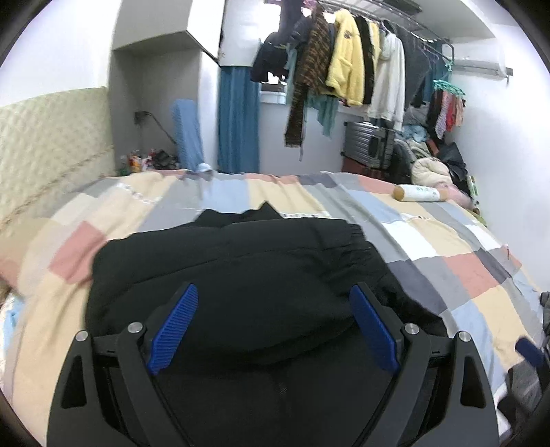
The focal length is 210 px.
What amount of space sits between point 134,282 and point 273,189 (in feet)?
2.088

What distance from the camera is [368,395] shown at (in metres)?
0.176

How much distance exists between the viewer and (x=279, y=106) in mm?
1932

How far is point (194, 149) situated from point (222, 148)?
38.72 inches

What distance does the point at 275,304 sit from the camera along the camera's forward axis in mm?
196

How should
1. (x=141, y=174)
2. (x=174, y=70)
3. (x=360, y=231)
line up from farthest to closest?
(x=174, y=70)
(x=141, y=174)
(x=360, y=231)

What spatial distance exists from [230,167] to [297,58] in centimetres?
125.4

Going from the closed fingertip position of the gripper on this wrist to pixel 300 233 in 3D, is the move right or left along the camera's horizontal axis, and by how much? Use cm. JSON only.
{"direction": "right", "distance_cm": 3.6}

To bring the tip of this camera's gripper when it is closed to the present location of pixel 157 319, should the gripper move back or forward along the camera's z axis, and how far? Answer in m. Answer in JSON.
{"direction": "back", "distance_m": 0.057}

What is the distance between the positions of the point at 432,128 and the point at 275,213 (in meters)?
1.958

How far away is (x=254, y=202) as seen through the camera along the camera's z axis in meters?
0.684

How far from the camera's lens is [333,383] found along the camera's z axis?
0.647ft

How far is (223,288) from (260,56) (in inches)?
70.69

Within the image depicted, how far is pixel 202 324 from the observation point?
0.575 ft

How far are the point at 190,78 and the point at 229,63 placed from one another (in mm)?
765

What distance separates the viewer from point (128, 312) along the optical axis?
0.162 metres

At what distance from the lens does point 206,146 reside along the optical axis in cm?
150.3

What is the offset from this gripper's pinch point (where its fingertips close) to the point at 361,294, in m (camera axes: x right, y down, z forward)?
(0.045, -0.001, -0.035)

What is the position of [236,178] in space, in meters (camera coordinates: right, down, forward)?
(-0.144, -0.196, 0.840)

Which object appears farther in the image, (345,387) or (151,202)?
(151,202)

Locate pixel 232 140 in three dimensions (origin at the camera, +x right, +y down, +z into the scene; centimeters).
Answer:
(-39.6, -85.5, 195.6)

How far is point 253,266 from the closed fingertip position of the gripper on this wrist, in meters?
0.085

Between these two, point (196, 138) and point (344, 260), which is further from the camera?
point (196, 138)

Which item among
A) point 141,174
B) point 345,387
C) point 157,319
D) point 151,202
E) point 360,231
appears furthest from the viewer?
point 141,174

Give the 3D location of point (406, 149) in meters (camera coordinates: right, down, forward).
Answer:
(1.321, -0.756, 1.677)

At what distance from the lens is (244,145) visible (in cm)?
202.2
